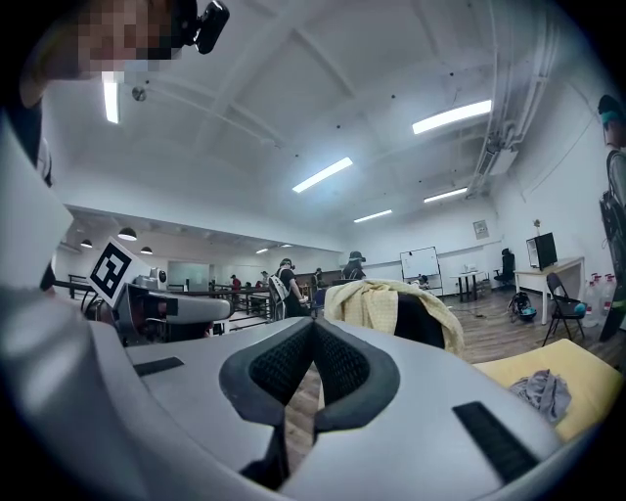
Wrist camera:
Operator: Of the two, pixel x=219, y=207 and pixel x=383, y=289, which one is farther back? Use a full sentence.
Robot: Comparing pixel x=219, y=207 with pixel x=383, y=289, the object at greater depth is pixel x=219, y=207.
Operator: Now determine: pixel x=250, y=170 or pixel x=343, y=213, which is farther from the camera? Use a full sentence.
Robot: Of pixel x=250, y=170 and pixel x=343, y=213, the one sitting further away is pixel x=343, y=213.
Operator: Estimate, in the real 3D scene, the distance from pixel x=404, y=145 to the garment at x=377, y=303. Answer in meters. Use a full sentence.
Robot: Going straight from pixel x=404, y=145 to the garment at x=377, y=303 covers 3.70 metres.
Operator: If I'm looking through this camera, how far away is the garment at x=377, y=303, in meters? Use a full sentence.
Robot: The z-distance from the camera to the garment at x=377, y=303 is 0.24 metres.
